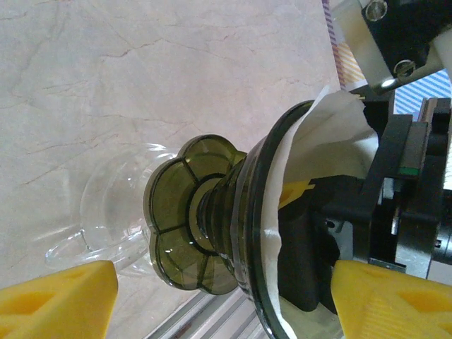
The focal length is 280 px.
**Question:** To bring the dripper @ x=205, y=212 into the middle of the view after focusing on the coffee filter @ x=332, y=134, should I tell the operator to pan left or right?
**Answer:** Left

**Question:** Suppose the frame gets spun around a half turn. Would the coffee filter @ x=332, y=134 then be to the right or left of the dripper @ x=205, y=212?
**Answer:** Left

